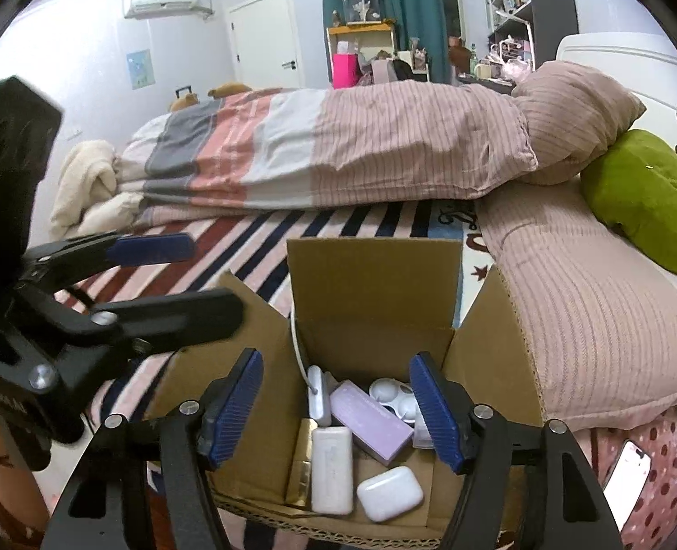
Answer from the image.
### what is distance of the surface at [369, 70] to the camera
2.071 m

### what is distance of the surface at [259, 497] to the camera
0.146 m

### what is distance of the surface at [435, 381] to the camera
0.088 m

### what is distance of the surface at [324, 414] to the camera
0.219 m

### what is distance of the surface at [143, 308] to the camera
0.073 m

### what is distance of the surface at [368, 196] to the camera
0.512 m

